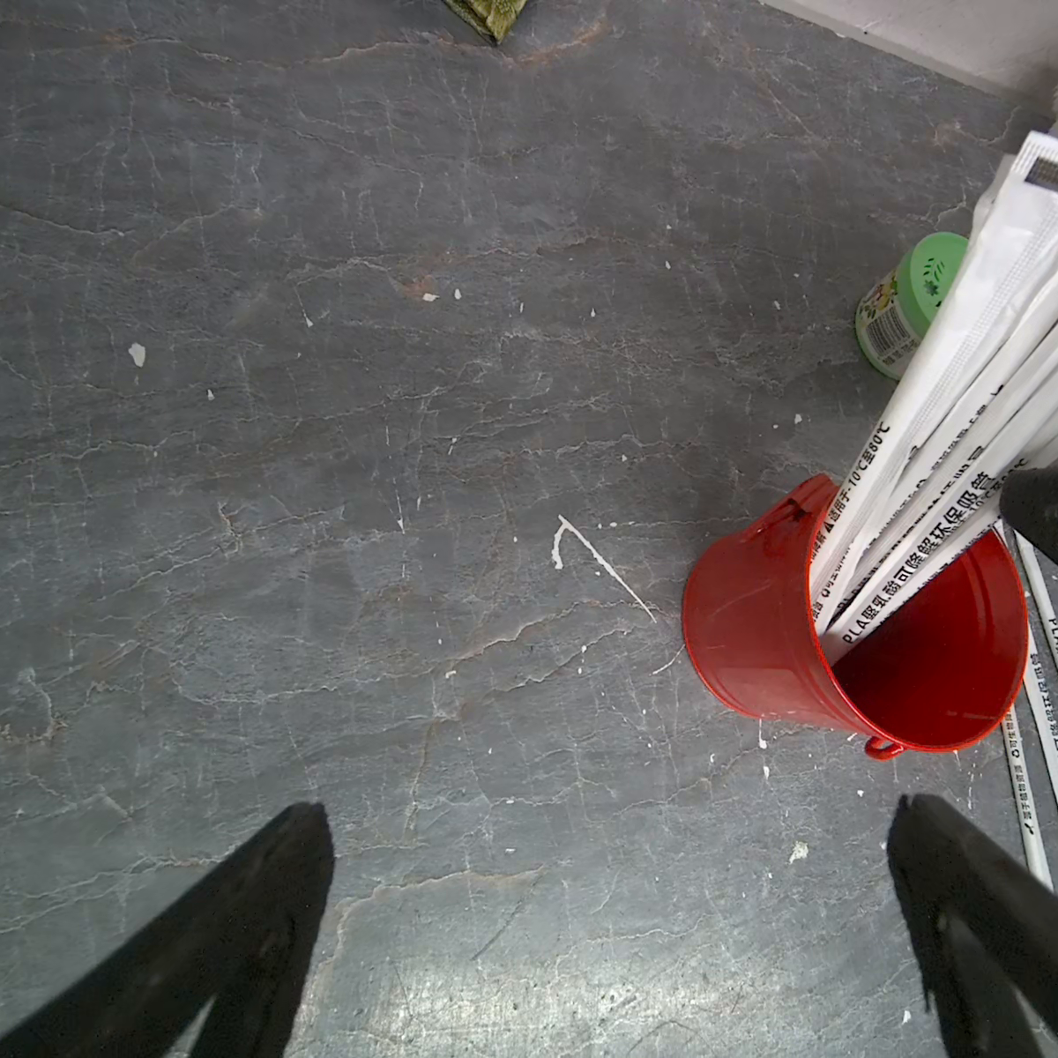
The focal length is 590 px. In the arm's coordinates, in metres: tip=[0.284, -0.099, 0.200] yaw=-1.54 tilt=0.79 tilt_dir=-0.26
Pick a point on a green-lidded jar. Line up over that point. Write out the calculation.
Green-lidded jar: pixel (900, 306)
Where the gripper would land: (502, 745)
Error right in the image ≈ 0.209 m
Error up in the image ≈ 0.216 m
Image right, in the arm's axes = (cos(yaw), sin(yaw)) = (cos(-1.54), sin(-1.54)) = (0.031, -1.000)
Image up, in the arm's axes = (-sin(yaw), cos(yaw)) = (1.000, 0.031)
Move = error right × image right + error up × image up = 0.209 × (0.031, -1.000) + 0.216 × (1.000, 0.031) = (0.222, -0.202) m
Target = tip + move = (0.284, -0.099) + (0.222, -0.202) = (0.506, -0.301) m
Length of the move = √(0.222² + (-0.202)²) = 0.300 m
Lined up to begin with (within 0.02 m)? 0.300 ≥ 0.02, so no
